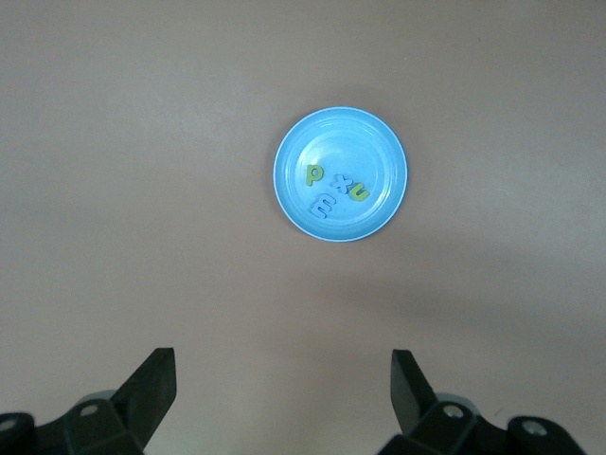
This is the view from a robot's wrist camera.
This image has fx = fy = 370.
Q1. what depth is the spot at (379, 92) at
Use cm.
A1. 55.3 cm

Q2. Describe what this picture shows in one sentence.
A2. A round blue plate holding a few small green and blue letters sits on a plain greyish-beige surface, with two black gripper fingers at the bottom of the view.

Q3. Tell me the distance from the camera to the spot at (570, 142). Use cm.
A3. 55.4 cm

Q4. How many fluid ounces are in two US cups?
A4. 16 fluid ounces

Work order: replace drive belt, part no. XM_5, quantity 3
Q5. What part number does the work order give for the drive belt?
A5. XM_5

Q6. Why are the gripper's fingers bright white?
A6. They aren't white; the gripper's fingers are black.

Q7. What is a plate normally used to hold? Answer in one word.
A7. Food

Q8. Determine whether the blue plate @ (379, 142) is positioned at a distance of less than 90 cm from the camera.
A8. yep

